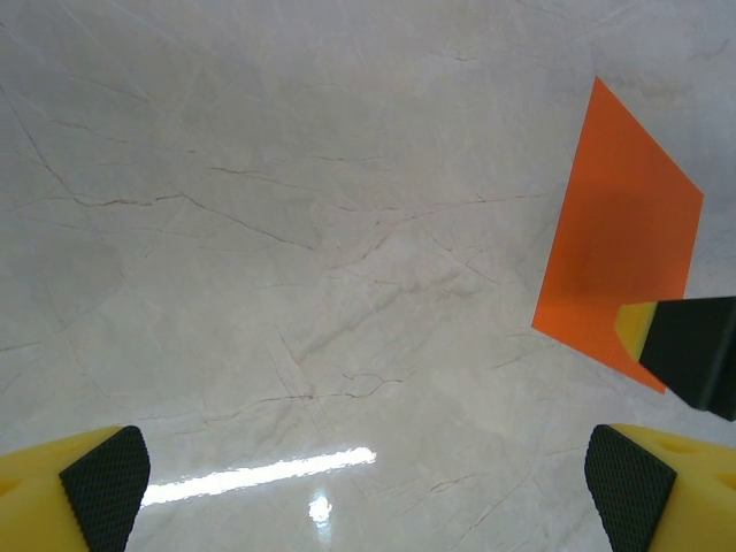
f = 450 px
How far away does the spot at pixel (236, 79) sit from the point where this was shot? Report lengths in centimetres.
The depth is 19 centimetres.
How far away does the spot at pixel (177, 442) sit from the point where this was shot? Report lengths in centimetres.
The depth is 18 centimetres.
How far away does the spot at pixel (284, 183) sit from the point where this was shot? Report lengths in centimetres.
The depth is 20 centimetres.
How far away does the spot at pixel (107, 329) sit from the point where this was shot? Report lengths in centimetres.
The depth is 16 centimetres.
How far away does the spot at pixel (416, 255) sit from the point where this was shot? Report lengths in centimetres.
The depth is 24 centimetres.
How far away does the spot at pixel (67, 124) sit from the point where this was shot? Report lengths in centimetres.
The depth is 15 centimetres.
